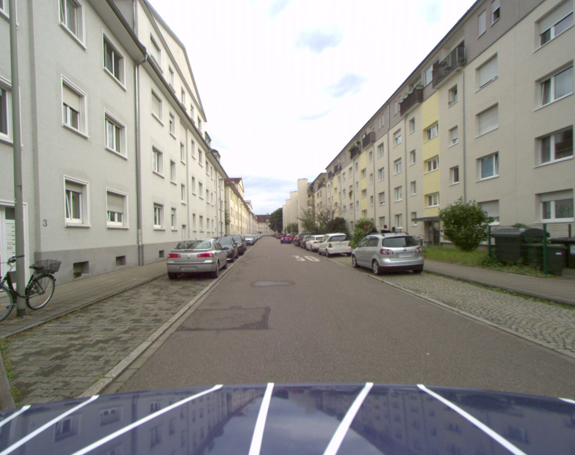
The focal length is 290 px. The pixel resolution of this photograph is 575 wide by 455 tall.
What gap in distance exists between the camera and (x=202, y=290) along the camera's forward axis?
8660 mm

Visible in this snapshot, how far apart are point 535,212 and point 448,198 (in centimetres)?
699

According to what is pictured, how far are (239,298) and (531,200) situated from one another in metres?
15.6

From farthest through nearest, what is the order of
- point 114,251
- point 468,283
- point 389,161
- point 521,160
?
1. point 389,161
2. point 521,160
3. point 114,251
4. point 468,283

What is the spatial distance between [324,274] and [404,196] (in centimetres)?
1959

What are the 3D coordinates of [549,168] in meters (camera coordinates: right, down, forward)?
(11.98, -2.70, 14.31)

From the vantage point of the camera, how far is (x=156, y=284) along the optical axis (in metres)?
9.71

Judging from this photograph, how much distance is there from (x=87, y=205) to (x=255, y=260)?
32.3ft

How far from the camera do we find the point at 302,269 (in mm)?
13545

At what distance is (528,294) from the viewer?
7.66m

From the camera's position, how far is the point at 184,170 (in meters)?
21.9

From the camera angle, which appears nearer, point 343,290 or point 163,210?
point 343,290

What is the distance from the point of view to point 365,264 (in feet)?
40.6

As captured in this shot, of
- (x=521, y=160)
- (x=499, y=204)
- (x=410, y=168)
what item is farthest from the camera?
(x=410, y=168)

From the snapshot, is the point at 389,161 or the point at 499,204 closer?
the point at 499,204

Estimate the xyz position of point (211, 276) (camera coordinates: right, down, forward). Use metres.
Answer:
(-2.68, 1.69, 9.94)

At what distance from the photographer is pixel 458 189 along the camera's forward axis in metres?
20.7

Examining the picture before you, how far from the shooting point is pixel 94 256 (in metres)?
9.98

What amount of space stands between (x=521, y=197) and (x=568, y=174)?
2.49m

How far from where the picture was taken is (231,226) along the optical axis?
50.9m

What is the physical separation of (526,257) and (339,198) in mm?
43379

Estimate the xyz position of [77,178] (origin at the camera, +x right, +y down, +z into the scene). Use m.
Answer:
(-7.01, -1.61, 9.35)

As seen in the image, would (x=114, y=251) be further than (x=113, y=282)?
Yes
